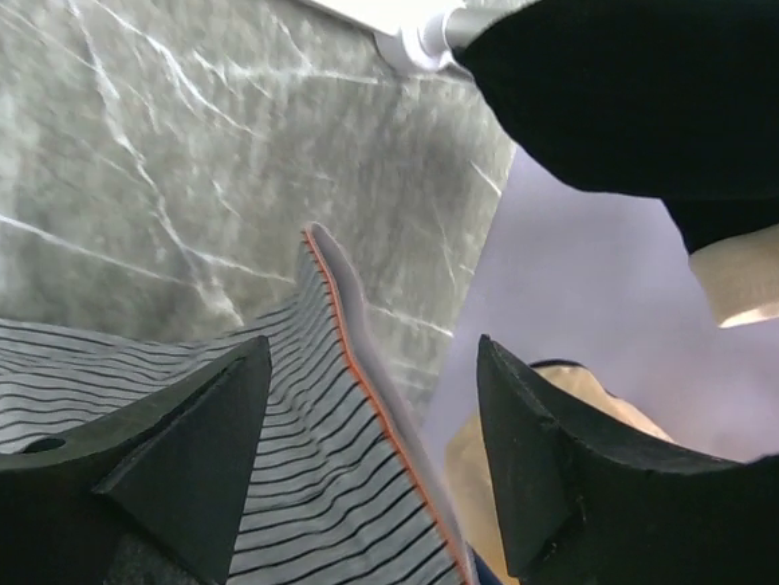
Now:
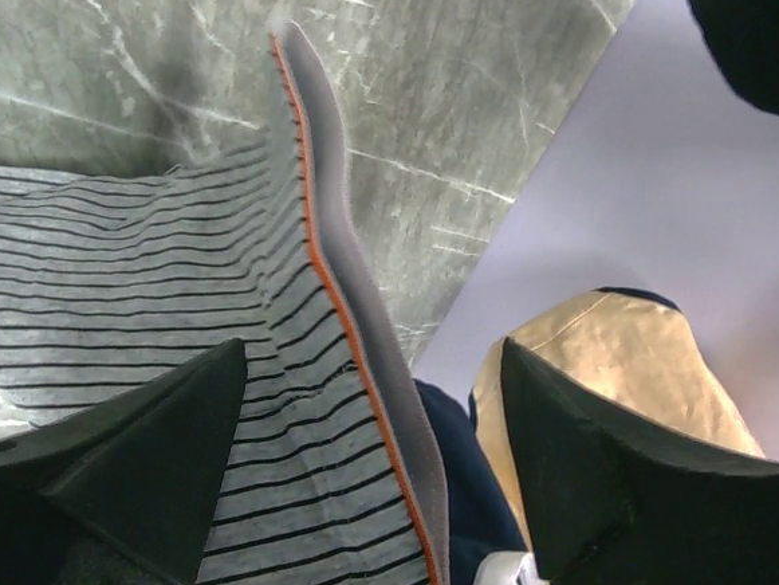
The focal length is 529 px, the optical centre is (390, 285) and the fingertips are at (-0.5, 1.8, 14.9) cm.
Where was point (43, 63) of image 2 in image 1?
[106, 223]
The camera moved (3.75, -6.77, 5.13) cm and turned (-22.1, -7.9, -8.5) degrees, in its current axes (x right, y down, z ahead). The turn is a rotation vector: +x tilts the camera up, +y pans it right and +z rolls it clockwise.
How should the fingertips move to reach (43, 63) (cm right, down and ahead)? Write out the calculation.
Same point in image 1: (106, 223)
Lens distortion: small
Without the rotation = (106, 223) rotated by (22.1, 7.9, 8.5) degrees = (190, -35)
Disparity in x = 190 - 43 = 147 px
Pixels from centre = 190 - 390 = -200 px
Depth = (focal length · move right - pixels from centre · move ahead) / disparity = (529 · 3.75 - (-200) · 5.13) / 147 = (1983.75 - (-1026)) / 147 = 3009.75 / 147 = 20.5 cm
Right of the camera ≈ -13.6 cm
Down from the camera ≈ -8.7 cm
From the fingertips = (right, down, depth) - fingertips = (-13.6, -8.7, 20.5) - (-0.5, 1.8, 14.9) = (-13.1, -10.5, 5.6) cm
Between the fingers? no
